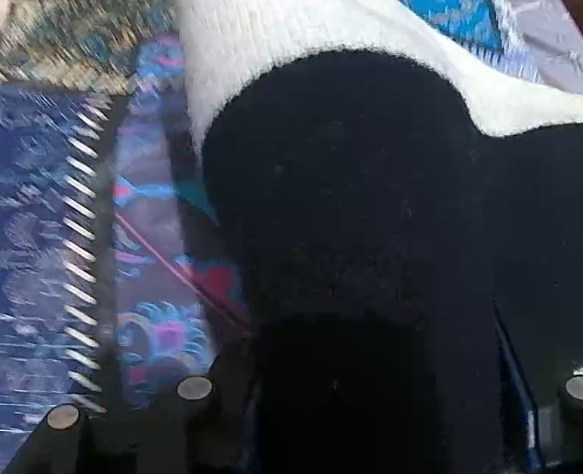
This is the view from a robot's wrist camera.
From the camera, how far is the spot at column 227, row 185, in inches? Just the number.
5
Work out how far the spot at column 154, row 127 is from the camera's viewpoint. Answer in inches. Just the number.
9
Compute the depth of the spot at column 153, row 146 in camera coordinates. Answer in inches. Just the number.
9
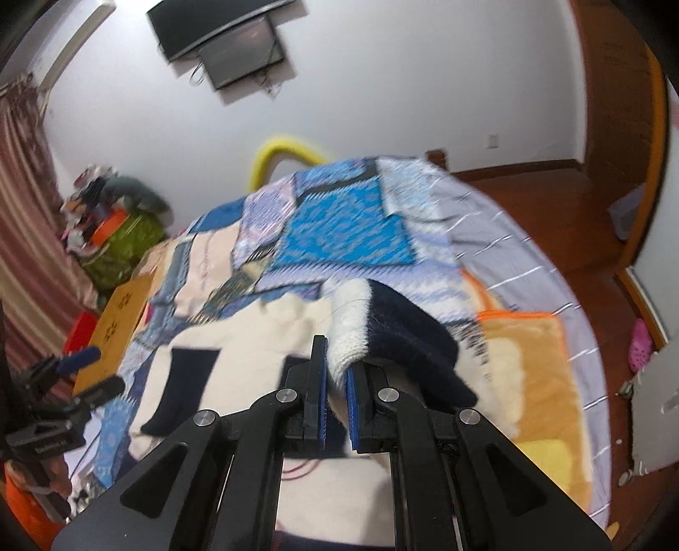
From the camera, how far is the spot at column 214, row 385, in inches? Just the number.
11
Work out how far the spot at column 168, row 283 is from the camera's viewpoint. Answer in inches. Just the number.
25
Compute the depth of the spot at column 348, row 97 in camera coordinates. Answer in inches. Just the number.
44
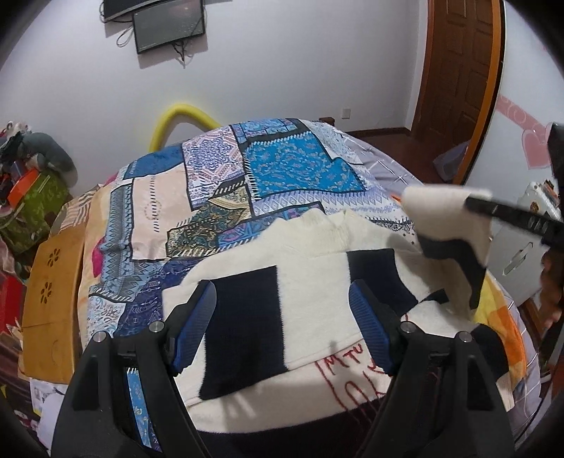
From the camera, how far is the spot at column 385, row 184, in inches? Just the number.
22
Work out how far the spot at column 202, row 357 is from the camera's viewpoint. Answer in inches. Just the number.
8
Compute the depth of the spot at column 126, row 237 in camera coordinates. Answer in inches. Just the number.
16
